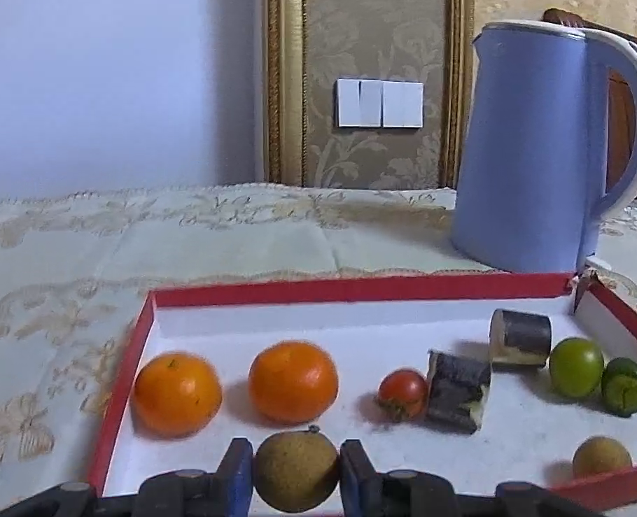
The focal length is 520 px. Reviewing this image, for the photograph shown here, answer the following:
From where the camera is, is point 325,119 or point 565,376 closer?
point 565,376

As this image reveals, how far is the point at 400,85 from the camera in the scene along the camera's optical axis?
3.142ft

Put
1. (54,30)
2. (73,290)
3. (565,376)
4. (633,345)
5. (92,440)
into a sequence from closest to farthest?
(92,440) < (565,376) < (633,345) < (73,290) < (54,30)

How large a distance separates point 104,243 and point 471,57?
80.0cm

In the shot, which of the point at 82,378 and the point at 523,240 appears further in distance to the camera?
the point at 523,240

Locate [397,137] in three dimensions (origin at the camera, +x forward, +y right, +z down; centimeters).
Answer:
(99.6, 15.5, -23.8)

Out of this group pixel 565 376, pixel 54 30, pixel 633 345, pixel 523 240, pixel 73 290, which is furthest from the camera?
pixel 54 30

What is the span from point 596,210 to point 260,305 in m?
0.318

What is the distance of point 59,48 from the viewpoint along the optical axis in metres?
0.839

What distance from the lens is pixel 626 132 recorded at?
1.074 metres

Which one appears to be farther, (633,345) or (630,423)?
(633,345)

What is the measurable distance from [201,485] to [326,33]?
3.014 ft

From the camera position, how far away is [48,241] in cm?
51.5

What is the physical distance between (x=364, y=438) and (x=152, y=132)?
84.7cm

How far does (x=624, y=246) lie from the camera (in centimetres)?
55.4

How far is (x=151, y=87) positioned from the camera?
0.918 meters

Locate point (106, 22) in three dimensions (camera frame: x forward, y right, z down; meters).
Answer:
(0.852, -0.386, -0.454)

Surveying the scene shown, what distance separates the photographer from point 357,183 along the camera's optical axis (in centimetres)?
100.7

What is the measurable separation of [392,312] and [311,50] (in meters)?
0.685

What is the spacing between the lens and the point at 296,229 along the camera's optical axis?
21.37 inches

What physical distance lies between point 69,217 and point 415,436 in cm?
51.0

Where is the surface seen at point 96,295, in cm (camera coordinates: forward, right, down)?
(39.5, -18.0, 2.7)

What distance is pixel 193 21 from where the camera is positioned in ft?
2.952
